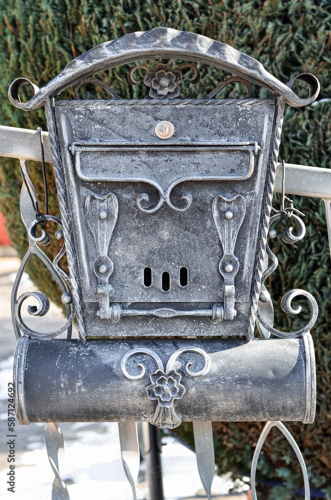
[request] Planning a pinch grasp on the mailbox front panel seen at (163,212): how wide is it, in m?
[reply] Roughly 0.297 meters.
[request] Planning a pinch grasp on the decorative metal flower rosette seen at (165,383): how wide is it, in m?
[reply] Roughly 0.109 meters.
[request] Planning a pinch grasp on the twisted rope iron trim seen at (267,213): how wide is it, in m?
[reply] Roughly 0.010 meters.
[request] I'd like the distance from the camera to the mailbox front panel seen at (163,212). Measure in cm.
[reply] Roughly 93.9 centimeters.
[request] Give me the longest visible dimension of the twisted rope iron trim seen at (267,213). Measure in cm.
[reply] Roughly 31.8 centimeters.
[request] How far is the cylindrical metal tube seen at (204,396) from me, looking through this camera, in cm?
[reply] Roughly 95.3 centimeters.
